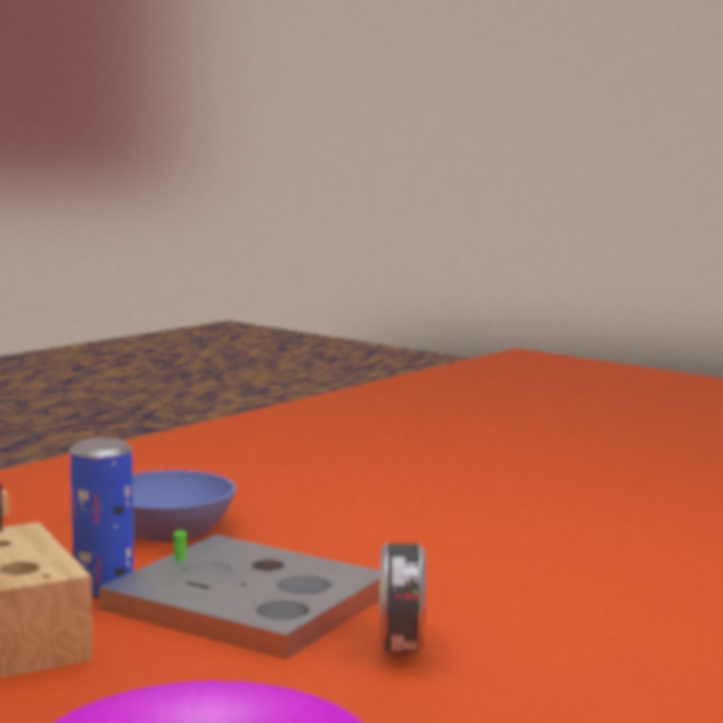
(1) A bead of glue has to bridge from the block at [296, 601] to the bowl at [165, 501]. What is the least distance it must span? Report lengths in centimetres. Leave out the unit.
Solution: 3
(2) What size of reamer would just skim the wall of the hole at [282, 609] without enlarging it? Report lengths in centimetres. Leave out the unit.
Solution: 4
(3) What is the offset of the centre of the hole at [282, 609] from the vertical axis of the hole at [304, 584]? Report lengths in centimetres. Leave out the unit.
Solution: 6
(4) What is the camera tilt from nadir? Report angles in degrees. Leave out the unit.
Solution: 79
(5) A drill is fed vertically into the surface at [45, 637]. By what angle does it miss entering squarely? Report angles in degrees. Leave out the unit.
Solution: 90
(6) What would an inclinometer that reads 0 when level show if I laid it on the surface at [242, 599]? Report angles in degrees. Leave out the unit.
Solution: 0
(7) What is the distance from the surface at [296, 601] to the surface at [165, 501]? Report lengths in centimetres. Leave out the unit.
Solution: 33
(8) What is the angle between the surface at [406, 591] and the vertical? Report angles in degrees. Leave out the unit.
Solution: 27
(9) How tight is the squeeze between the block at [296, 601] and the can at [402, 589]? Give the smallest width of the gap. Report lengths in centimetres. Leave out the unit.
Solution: 3
